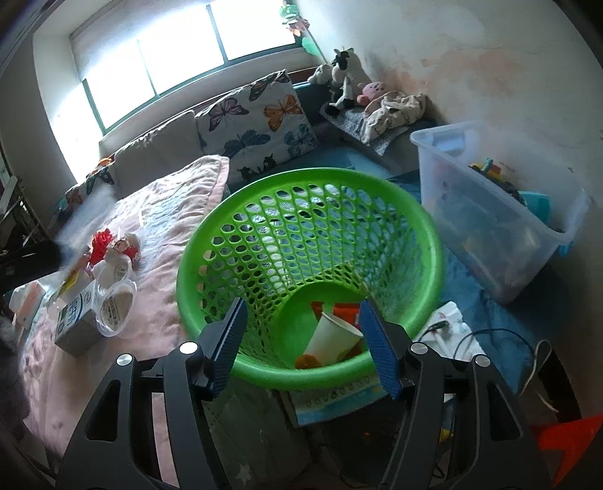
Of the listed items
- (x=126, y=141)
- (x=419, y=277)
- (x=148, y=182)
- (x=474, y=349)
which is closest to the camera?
(x=419, y=277)

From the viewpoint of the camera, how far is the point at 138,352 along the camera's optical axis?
169 mm

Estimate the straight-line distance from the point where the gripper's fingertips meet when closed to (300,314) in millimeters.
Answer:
304

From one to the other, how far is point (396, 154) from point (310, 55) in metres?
1.475

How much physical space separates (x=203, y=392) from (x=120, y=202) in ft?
2.341

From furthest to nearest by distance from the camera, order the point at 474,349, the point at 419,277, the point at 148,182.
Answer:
1. the point at 148,182
2. the point at 474,349
3. the point at 419,277

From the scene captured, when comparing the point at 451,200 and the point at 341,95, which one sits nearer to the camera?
the point at 451,200

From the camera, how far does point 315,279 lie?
443 millimetres

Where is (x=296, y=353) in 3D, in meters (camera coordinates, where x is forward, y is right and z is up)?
(0.367, -0.011, -0.190)

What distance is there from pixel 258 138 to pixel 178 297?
40.88 inches

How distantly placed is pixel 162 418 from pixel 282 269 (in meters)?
0.304

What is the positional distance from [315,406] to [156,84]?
238.4 centimetres

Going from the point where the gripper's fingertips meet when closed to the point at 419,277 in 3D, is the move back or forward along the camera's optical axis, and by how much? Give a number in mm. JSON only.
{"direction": "forward", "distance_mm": 71}

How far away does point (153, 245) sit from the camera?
301 millimetres

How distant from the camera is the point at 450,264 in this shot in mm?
475

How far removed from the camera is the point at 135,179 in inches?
40.15

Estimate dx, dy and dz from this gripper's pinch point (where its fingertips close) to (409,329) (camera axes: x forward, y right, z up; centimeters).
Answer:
(1.3, 7.3, -2.4)

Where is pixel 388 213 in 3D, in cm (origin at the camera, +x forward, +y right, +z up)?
(26.7, 10.3, 3.5)

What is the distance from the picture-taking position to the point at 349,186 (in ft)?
0.961

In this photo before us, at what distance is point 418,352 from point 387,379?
0.052 ft

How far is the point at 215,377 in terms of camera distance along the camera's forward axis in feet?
0.222

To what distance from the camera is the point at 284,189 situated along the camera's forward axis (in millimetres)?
316

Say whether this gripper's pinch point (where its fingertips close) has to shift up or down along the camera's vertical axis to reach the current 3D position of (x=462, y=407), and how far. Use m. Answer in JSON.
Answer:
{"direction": "down", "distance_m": 0.020}

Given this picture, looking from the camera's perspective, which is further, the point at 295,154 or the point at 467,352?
the point at 295,154

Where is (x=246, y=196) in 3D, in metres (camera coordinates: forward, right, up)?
(0.302, -0.076, 0.062)

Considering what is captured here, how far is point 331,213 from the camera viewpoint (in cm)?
33.5

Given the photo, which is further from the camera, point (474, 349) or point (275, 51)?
point (275, 51)
